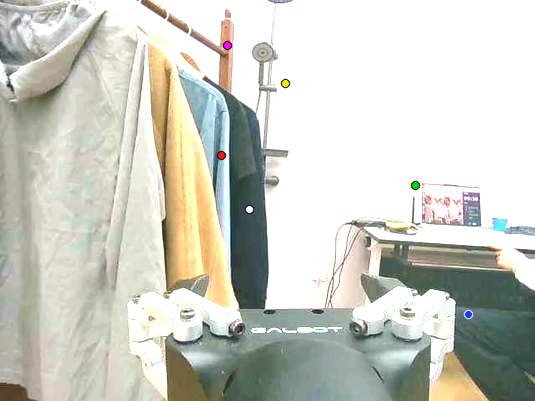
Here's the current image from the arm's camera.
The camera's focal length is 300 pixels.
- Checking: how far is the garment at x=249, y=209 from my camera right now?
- About 0.87 m
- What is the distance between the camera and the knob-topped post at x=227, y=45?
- About 1.03 m
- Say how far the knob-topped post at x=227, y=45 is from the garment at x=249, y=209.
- About 0.58 m
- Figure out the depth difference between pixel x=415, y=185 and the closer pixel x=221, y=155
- About 1.06 m
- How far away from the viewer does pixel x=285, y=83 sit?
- About 1.75 m
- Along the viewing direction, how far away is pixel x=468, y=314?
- About 1.11 m
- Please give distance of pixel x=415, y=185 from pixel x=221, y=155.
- About 1.46 m
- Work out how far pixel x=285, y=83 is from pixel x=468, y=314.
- About 1.41 m
